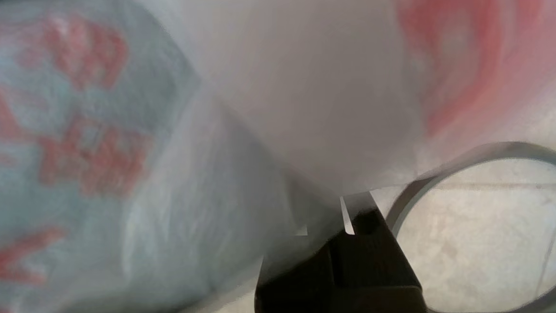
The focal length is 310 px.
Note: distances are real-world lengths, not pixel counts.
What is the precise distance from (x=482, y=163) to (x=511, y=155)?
0.029 meters

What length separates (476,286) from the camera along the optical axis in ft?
1.193

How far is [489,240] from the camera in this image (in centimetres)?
34.2

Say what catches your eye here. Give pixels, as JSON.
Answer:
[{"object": "new bag", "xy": [457, 40]}]

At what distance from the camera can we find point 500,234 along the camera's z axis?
33.8cm

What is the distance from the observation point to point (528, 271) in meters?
0.352

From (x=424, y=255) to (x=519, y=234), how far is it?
0.359 ft

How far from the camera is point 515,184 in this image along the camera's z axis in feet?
1.041

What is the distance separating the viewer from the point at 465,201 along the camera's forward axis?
0.328m

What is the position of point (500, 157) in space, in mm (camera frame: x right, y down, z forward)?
(235, 1, 308)

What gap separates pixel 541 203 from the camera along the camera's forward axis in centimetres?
32.3

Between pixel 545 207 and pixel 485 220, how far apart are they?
0.066 meters

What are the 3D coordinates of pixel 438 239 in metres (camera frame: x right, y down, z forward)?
(0.187, 0.096, 0.347)

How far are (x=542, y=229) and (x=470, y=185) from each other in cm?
10.8

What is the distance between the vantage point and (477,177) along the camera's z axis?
31.9cm
